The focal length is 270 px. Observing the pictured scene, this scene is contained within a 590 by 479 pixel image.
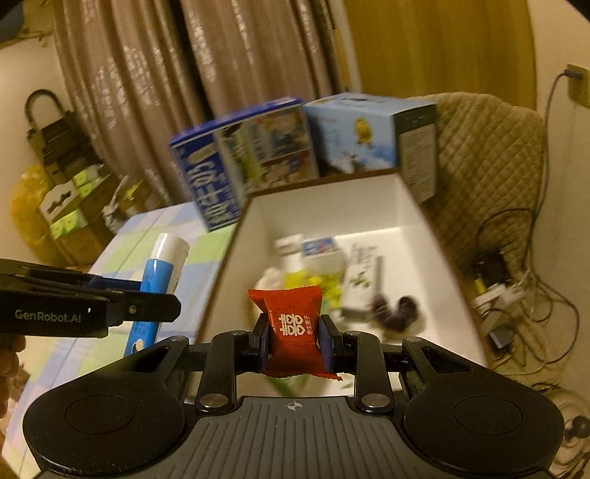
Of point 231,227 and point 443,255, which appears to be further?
point 231,227

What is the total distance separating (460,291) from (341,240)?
0.277 meters

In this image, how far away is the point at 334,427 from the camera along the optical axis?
0.163 feet

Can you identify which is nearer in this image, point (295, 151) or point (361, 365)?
point (361, 365)

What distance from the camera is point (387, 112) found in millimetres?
366

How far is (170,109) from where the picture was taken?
1.334m

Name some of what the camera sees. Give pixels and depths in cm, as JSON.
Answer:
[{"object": "quilted chair", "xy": [490, 147], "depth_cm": 49.2}, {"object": "red candy packet", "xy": [291, 324], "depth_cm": 13.1}, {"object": "tube", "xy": [159, 280], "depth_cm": 18.6}]

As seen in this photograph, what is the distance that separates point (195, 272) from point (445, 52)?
71.6 cm

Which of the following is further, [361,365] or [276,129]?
[276,129]

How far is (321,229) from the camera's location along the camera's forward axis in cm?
48.0

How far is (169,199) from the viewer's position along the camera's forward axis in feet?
5.588

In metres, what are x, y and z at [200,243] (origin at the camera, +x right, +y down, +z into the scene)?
(-0.204, -0.029, 0.586)

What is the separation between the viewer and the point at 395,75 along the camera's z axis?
488 millimetres

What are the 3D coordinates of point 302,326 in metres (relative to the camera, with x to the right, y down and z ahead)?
(0.005, 0.034, 0.131)

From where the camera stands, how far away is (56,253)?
1.209m

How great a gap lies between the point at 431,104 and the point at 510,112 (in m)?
0.282

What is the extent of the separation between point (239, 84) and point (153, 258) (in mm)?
1397

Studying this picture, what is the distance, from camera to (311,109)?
523 millimetres
